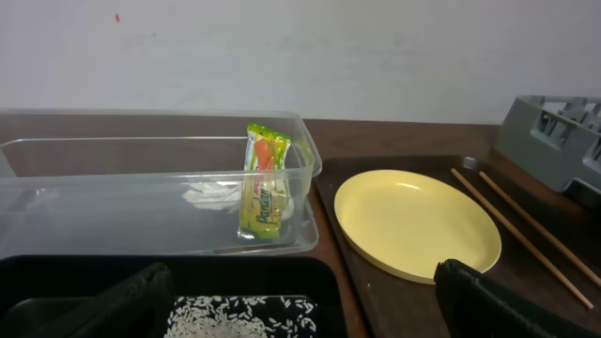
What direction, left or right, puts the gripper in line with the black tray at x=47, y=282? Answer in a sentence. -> The lateral correction needed for the black tray at x=47, y=282 is to the left.
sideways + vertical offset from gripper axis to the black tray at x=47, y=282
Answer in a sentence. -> In the gripper frame, pointing the fingers straight at the black tray at x=47, y=282 calls for a shift of 20.3 cm to the left and 11.4 cm down.
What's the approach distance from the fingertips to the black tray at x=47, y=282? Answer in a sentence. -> The along-axis distance from the fingertips to the black tray at x=47, y=282 works out to 10.5 cm.
